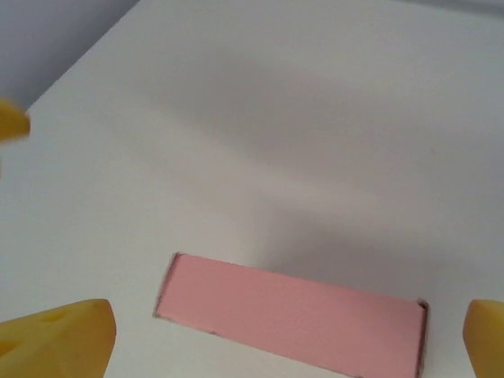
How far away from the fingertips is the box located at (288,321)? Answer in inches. 3.7 inches.
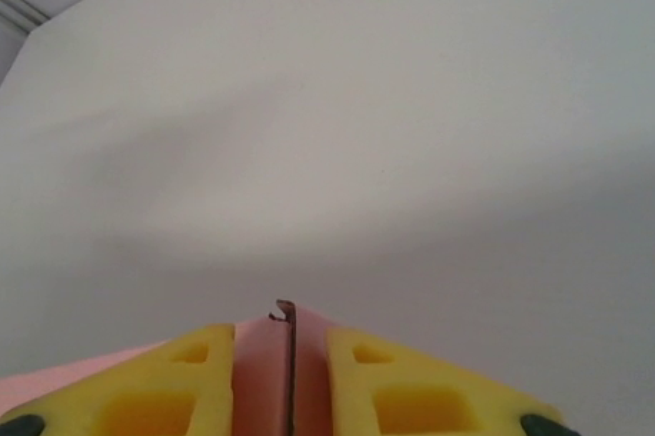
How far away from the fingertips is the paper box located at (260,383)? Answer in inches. 0.8 inches.
